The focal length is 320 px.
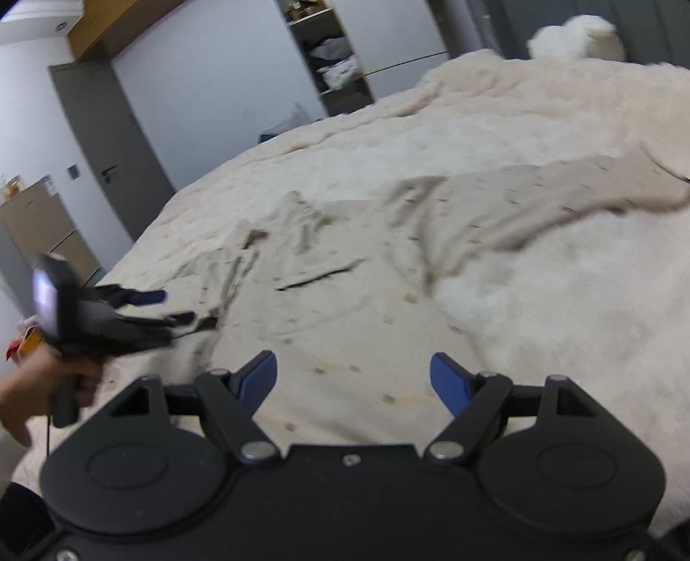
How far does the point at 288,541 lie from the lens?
0.04 meters

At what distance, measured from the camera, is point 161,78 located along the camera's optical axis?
1790 millimetres

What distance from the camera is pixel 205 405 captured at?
74 millimetres

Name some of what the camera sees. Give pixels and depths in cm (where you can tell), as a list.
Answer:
- white pillow (578,36)
- furry cream bedspread (560,302): 23.7 cm
- grey door (112,156): 183.2 cm
- beige long-sleeved shirt (345,311): 32.8 cm
- cabinet (47,233)

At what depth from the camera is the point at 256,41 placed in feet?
5.49

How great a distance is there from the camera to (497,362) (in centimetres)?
22.6

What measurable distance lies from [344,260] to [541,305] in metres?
0.24

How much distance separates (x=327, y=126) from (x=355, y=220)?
0.89 metres

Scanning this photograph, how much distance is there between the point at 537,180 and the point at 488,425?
445mm

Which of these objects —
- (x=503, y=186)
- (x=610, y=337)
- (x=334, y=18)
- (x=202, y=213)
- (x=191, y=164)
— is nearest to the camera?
(x=610, y=337)

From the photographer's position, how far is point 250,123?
6.748 ft

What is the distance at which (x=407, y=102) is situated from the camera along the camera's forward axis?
3.598 feet

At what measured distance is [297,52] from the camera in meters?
1.73

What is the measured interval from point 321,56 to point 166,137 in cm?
141.2

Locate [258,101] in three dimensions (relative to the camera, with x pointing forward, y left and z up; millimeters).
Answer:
(1956, 696, 1366)

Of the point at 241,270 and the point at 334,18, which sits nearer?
the point at 241,270

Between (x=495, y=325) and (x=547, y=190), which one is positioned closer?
(x=495, y=325)

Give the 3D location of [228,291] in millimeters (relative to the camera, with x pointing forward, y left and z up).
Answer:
(448, 186, -3)
